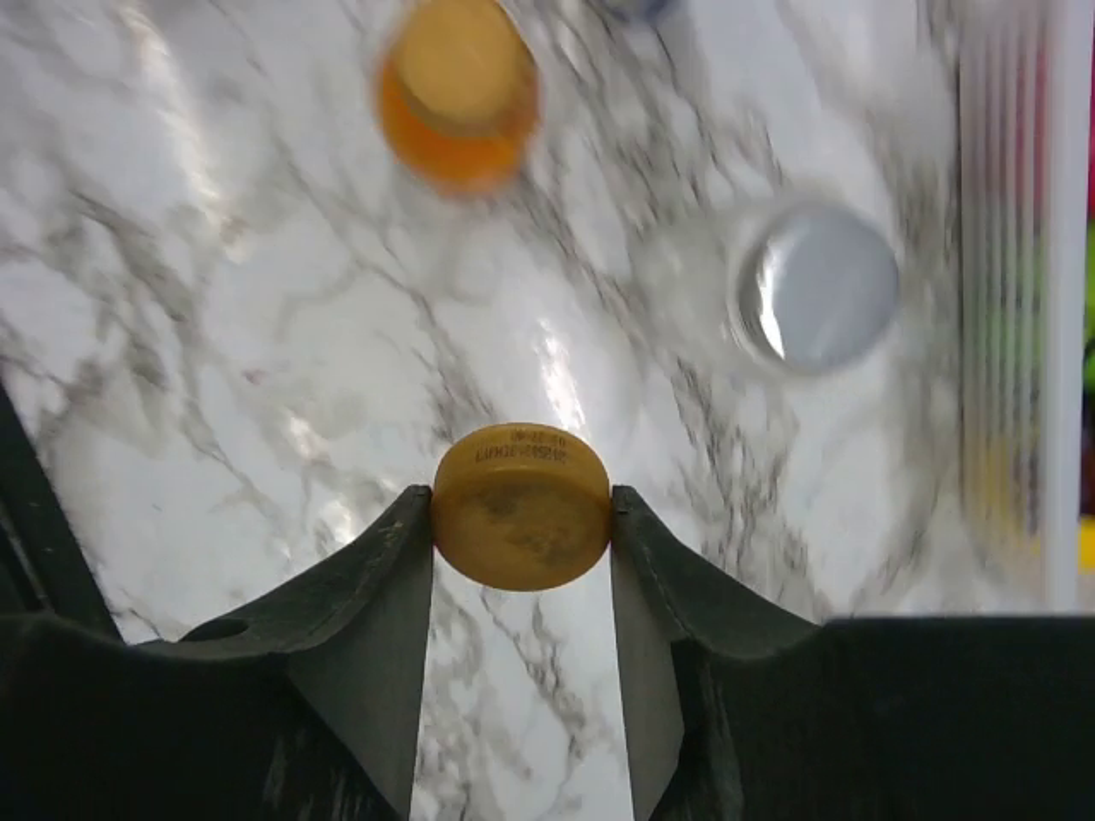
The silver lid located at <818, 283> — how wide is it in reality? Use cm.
5.1 cm.
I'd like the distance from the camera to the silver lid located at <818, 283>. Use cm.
21.8 cm.
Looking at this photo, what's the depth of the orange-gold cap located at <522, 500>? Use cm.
13.5 cm.
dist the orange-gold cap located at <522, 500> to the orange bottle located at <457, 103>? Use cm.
13.4 cm.
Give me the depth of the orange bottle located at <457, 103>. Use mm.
204 mm.
